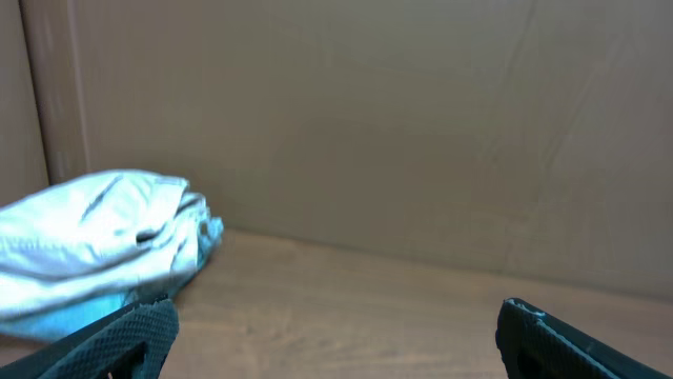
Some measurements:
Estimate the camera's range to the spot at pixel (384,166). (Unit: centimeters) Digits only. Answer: 59.3
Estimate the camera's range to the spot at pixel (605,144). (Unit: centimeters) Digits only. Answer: 57.0
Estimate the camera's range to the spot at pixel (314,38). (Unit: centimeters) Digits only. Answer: 51.9
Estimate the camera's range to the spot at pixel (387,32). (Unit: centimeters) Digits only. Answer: 51.1
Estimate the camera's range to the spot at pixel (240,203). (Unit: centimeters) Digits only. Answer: 63.3
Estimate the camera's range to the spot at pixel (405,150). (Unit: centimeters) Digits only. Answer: 58.0
